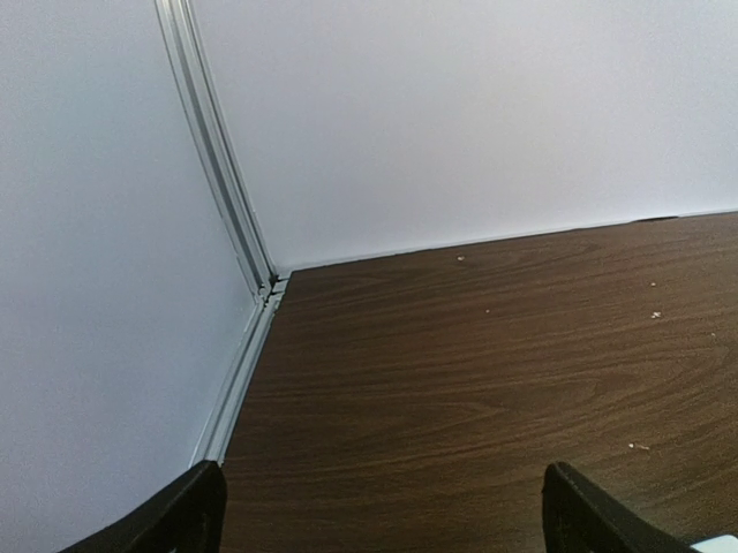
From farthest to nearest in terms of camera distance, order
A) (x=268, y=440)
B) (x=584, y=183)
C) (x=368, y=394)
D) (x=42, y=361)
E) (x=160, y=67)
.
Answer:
1. (x=584, y=183)
2. (x=160, y=67)
3. (x=368, y=394)
4. (x=268, y=440)
5. (x=42, y=361)

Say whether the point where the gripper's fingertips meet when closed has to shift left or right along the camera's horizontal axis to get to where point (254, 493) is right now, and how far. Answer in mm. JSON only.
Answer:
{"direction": "left", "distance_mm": 83}

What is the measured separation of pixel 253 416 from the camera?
11.08 inches

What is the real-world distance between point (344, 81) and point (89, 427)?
0.395 m

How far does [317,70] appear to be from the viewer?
14.65 inches

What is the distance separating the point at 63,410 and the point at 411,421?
9.00 inches

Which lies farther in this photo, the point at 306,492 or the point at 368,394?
the point at 368,394

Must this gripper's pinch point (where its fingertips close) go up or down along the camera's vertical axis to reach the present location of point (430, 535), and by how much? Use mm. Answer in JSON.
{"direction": "down", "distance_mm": 82}

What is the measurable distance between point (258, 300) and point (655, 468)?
0.457m

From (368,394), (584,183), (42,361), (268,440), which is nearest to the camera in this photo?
(42,361)

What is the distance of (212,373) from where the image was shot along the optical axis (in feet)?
1.192

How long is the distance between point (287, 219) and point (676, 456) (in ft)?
1.489

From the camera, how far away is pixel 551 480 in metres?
0.088

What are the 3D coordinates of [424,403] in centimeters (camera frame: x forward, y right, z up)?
(26.3, 3.3, -8.1)

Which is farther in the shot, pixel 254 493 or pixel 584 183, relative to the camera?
pixel 584 183

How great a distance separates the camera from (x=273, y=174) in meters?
0.436

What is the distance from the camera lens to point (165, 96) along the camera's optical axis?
1.069ft

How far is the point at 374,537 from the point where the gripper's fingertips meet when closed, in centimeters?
12.7

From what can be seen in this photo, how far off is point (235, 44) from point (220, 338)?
0.329 m

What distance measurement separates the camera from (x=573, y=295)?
32.6 centimetres

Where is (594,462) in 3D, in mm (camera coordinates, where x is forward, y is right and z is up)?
(192, 130, -105)

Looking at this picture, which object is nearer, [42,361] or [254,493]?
[42,361]

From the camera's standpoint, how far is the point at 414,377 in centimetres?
28.7

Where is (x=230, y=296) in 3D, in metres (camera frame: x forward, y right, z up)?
(0.431, -0.173, -0.010)

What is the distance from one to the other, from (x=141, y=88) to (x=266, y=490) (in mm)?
358

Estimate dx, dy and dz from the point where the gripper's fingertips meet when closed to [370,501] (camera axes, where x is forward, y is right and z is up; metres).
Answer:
(0.114, -0.006, -0.074)

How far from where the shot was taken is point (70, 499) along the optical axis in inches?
6.21
